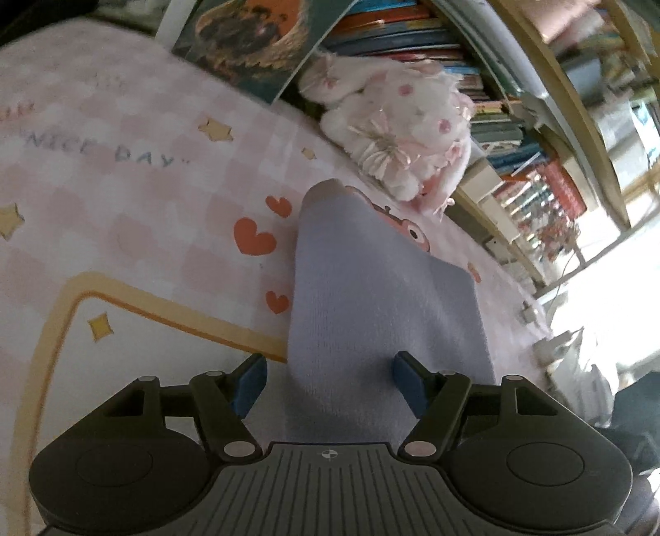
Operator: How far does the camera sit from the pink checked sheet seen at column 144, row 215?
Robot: Approximately 165 mm.
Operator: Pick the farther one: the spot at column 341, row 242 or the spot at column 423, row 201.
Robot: The spot at column 423, row 201, by depth.
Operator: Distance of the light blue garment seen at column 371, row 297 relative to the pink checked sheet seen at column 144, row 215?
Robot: roughly 147 mm
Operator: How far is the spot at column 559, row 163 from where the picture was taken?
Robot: Close to 470 mm.
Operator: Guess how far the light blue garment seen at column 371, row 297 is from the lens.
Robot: The camera is 162 mm from the light blue garment seen at column 371, row 297.
